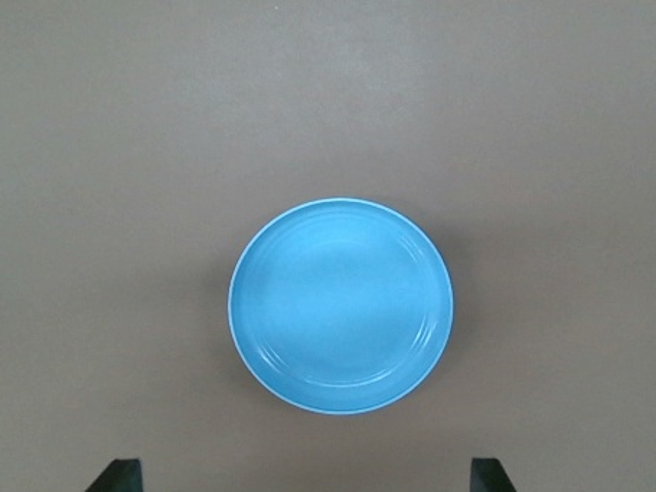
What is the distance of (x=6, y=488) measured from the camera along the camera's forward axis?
549mm

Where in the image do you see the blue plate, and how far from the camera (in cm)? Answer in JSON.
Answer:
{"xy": [340, 308], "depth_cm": 50.8}

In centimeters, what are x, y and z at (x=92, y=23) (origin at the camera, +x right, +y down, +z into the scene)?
(-19.8, -18.7, 47.8)

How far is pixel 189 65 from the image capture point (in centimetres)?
48.2

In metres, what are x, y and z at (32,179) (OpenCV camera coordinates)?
(-0.261, -0.058, 0.500)

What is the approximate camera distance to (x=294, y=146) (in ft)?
1.616

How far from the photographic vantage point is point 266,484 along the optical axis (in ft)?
1.791

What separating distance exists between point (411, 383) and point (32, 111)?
0.410m

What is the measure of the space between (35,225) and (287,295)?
23.5 centimetres

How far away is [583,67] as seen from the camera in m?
0.478

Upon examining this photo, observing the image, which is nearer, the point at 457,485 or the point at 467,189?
the point at 467,189

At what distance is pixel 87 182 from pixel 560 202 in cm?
42.2

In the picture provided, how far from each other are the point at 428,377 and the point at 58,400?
13.94 inches

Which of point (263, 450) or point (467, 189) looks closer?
point (467, 189)

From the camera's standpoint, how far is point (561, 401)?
52.9cm

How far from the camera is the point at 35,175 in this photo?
499mm

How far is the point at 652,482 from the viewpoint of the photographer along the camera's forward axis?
54.2cm
